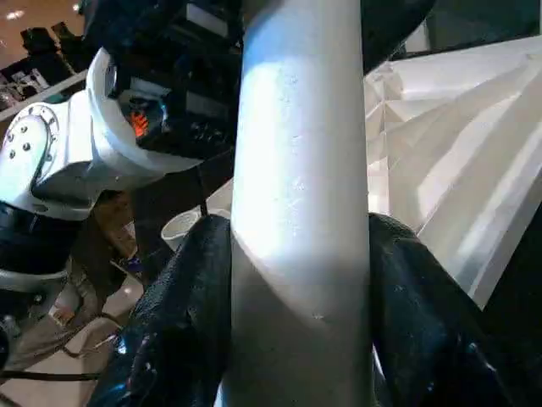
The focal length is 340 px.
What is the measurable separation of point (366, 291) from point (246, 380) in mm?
38

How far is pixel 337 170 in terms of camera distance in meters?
0.091

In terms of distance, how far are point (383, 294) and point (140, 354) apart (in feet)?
0.188

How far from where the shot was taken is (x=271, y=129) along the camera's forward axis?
0.309 feet

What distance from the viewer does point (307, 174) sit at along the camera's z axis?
8.9 centimetres

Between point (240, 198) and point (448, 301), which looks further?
point (240, 198)

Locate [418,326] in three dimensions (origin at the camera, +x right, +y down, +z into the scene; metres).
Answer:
(0.030, 0.025, 0.068)

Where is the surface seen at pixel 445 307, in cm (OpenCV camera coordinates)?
(3.5, 2.0, 6.6)

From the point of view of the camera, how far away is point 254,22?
10.8cm

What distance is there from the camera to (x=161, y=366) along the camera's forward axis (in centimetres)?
5.5

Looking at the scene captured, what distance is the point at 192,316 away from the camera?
6.3cm

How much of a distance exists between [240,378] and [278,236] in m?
0.037

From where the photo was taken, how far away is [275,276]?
0.083 metres

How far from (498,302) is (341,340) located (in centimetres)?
20.2

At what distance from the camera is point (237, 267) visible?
8.9 centimetres

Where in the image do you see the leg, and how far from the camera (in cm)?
(301, 195), 8.7 cm
